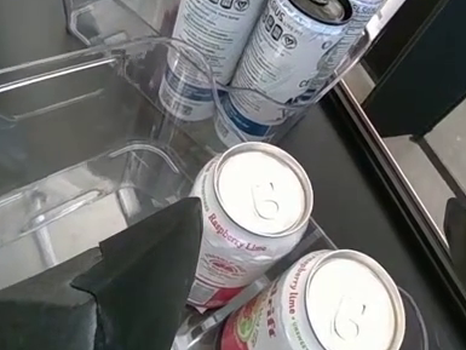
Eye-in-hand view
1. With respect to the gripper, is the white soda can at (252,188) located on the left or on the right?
left
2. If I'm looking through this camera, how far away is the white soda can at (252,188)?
19.8 cm
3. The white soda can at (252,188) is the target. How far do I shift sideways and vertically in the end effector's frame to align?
left by 2.8 cm; down by 3.3 cm
